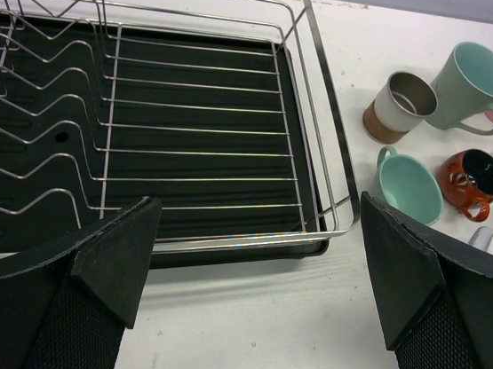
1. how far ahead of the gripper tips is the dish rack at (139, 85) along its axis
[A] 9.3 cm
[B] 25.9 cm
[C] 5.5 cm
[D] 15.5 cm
B
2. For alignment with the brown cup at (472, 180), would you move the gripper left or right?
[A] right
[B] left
A
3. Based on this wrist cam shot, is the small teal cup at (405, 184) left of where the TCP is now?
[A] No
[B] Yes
A
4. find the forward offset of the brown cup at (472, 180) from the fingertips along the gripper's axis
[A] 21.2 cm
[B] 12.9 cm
A
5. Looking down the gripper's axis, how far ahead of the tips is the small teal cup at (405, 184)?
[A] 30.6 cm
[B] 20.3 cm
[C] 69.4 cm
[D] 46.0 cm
B
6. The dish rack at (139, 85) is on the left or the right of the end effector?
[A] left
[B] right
A
